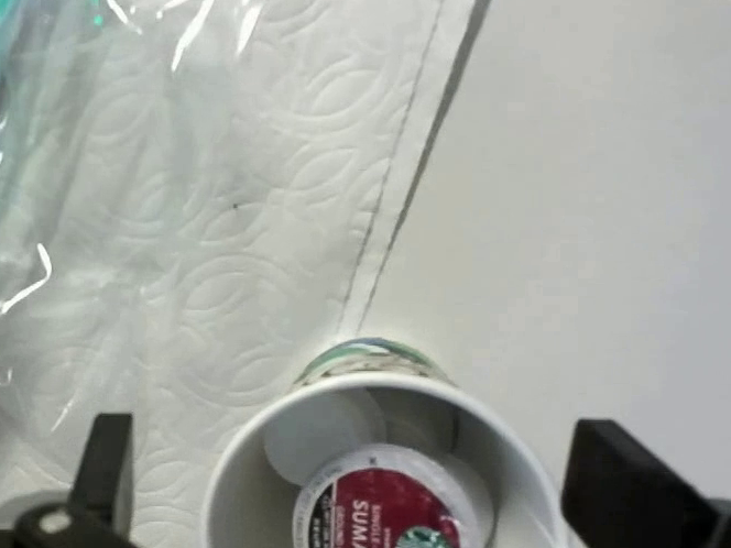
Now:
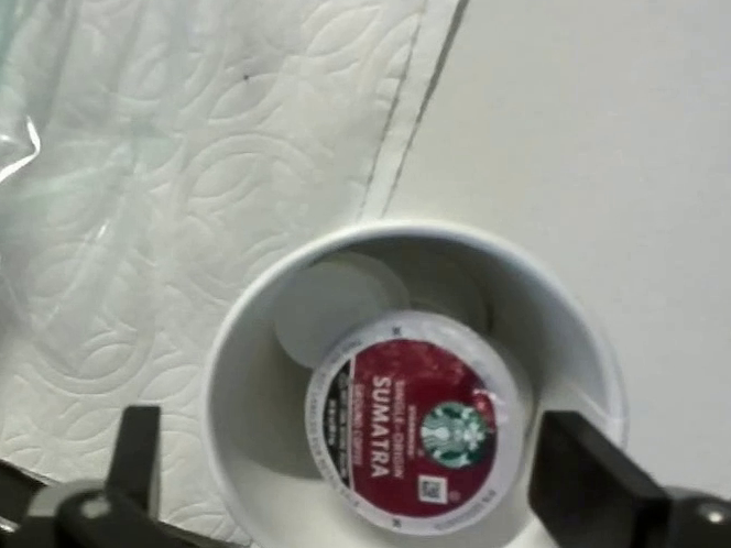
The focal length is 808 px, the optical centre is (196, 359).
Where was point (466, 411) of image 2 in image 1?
[434, 534]
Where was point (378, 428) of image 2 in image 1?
[357, 546]
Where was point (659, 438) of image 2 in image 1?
hidden
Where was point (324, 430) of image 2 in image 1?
[309, 545]
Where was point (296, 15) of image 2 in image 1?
[281, 155]
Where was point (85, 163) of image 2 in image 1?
[87, 276]
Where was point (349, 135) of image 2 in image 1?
[328, 259]
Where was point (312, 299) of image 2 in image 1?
[298, 429]
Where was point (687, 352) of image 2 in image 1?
hidden
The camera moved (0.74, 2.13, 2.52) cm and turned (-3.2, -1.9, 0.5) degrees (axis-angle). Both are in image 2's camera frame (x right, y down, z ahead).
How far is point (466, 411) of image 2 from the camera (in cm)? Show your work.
Same point in image 1: (434, 534)
Lens distortion: small
With the camera's turn undone = (434, 534) rotated by (3.2, 1.9, -0.5) degrees = (462, 487)
Shift in y = 487 − 411 = 76 px
Pixels from centre = 487 − 359 = 128 px
Depth = (focal length × move down − pixels from centre × move ahead) ÷ shift = (808 × 2.13 − 128 × 2.52) ÷ 76 = (1721.04 − 322.56) ÷ 76 = 1398.48 ÷ 76 = 18.4 cm
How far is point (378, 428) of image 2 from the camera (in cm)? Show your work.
Same point in image 1: (357, 546)
Lens distortion: small
With the camera's turn undone = (357, 546) rotated by (3.2, 1.9, -0.5) degrees = (385, 499)
Shift in y = 499 − 428 = 71 px
Pixels from centre = 499 − 359 = 140 px
Depth = (focal length × move down − pixels from centre × move ahead) ÷ shift = (808 × 2.13 − 140 × 2.52) ÷ 71 = (1721.04 − 352.8) ÷ 71 = 1368.24 ÷ 71 = 19.3 cm
